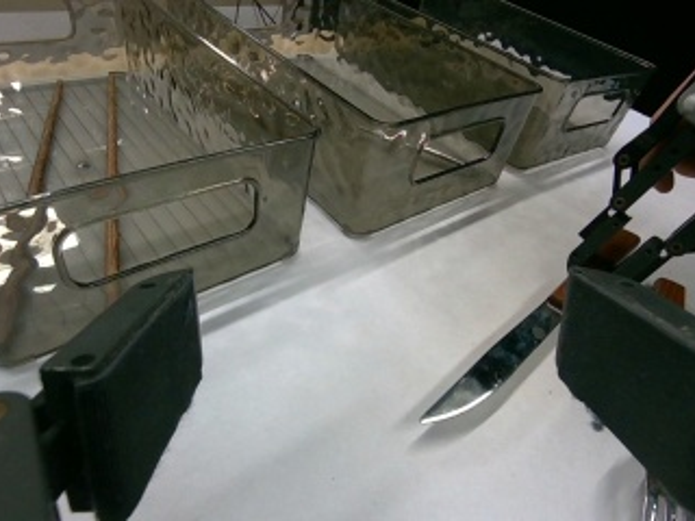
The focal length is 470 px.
Prompt: How far does the camera sit from point column 676, row 150 (millimeters)?
Response: 224

Prompt: I'd like the distance from the camera to point column 370, row 64. In millimeters, please.
Response: 445

Prompt: Give the 3D distance separating point column 235, row 456 and point column 35, row 385. In millimeters, please.
Response: 84

Prompt: Quick one: depth of point column 394, row 92 (millimeters)?
Response: 429

